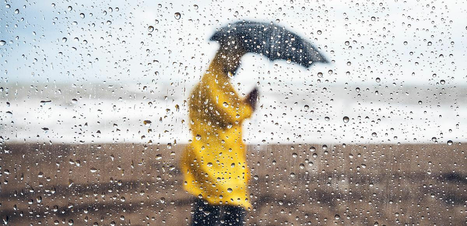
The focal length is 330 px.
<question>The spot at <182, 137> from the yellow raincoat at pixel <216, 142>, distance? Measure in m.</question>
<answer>Approximately 0.23 meters</answer>
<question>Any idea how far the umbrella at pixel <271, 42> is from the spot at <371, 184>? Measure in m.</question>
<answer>Approximately 1.18 meters</answer>
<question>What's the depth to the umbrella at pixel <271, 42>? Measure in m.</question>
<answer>Approximately 2.21 meters</answer>
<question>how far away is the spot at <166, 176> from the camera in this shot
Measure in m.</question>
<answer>Approximately 2.23 meters</answer>
